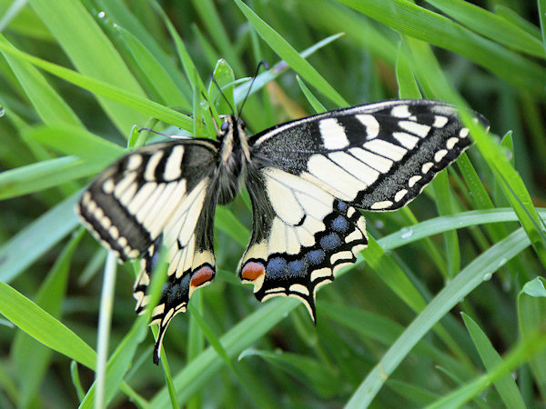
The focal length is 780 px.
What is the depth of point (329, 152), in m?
0.136
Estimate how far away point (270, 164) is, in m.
0.140
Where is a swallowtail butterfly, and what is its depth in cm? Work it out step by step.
Location: (281, 194)
Edge pixels: (103, 242), (485, 122)
Span in the image = √((485 − 103)² + (242 − 122)²) = 400 px
Physical span ≈ 6.8 cm
Distance from the camera = focal length × physical span ÷ span in the image = 780 × 6.8 ÷ 400 = 13.3 cm
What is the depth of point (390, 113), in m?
0.128
